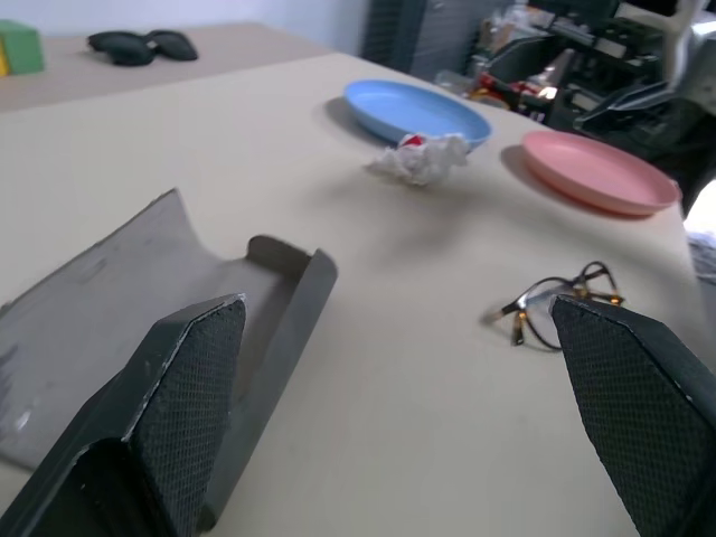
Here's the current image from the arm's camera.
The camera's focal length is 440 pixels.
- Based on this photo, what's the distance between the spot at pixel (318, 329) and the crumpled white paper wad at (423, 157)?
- approx. 0.236 meters
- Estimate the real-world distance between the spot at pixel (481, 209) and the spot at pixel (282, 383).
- approx. 0.288 meters
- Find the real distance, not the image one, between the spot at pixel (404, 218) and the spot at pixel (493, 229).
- approx. 0.084 meters
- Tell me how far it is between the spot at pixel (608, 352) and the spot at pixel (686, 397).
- approx. 0.019 meters
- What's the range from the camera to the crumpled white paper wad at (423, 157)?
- approx. 0.417 meters
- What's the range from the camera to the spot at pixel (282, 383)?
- approx. 0.202 meters
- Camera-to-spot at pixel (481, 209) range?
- approx. 0.420 meters
